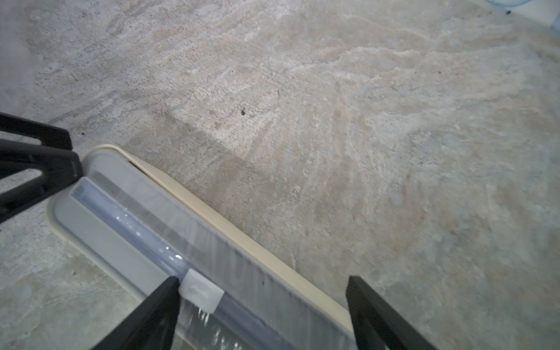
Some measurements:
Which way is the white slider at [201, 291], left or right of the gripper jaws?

Left.

